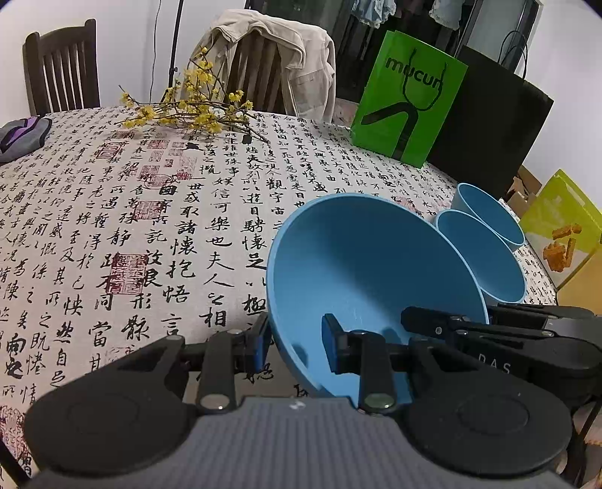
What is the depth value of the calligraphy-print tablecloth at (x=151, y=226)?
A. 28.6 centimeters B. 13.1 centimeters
A.
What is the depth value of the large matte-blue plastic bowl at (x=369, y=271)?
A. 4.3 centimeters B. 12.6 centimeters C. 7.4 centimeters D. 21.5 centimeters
D.
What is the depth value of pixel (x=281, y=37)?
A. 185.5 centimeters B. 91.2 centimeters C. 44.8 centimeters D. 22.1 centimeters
B.
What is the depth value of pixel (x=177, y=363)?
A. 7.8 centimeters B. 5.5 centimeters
A.
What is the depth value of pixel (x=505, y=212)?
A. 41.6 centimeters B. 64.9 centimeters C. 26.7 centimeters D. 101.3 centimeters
A.
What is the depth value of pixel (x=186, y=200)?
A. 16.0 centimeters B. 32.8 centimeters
B.
